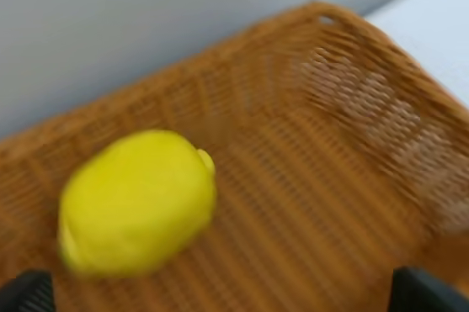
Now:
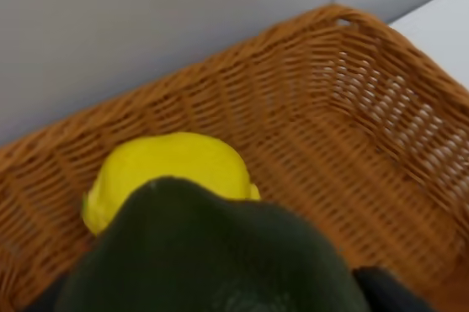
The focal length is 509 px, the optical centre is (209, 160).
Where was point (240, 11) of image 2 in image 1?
[221, 9]
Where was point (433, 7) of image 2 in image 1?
[409, 0]
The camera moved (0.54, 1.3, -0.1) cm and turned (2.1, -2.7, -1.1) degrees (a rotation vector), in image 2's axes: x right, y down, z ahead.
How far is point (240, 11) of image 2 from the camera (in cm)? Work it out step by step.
Same point in image 1: (221, 9)
Lens distortion: small
Without the rotation = (221, 9) rotated by (-2.1, 2.7, 1.1) degrees = (248, 29)
Parallax in y = 29 - 11 = 18 px
Pixels from centre = 29 - 160 = -131 px
Depth = (focal length · move down - pixels from centre · move ahead) / parallax = (509 · 1.3 - (-131) · (-0.1)) / 18 = (661.7 - 13.1) / 18 = 648.6 / 18 = 36.0 cm
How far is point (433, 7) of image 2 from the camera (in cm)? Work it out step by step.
Same point in image 1: (409, 0)
Lens distortion: small
Without the rotation = (409, 0) rotated by (-2.1, 2.7, 1.1) degrees = (438, 21)
Parallax in y = 21 - 7 = 14 px
Pixels from centre = 21 - 160 = -139 px
Depth = (focal length · move down - pixels from centre · move ahead) / parallax = (509 · 1.3 - (-139) · (-0.1)) / 14 = (661.7 - 13.9) / 14 = 647.8 / 14 = 46.3 cm
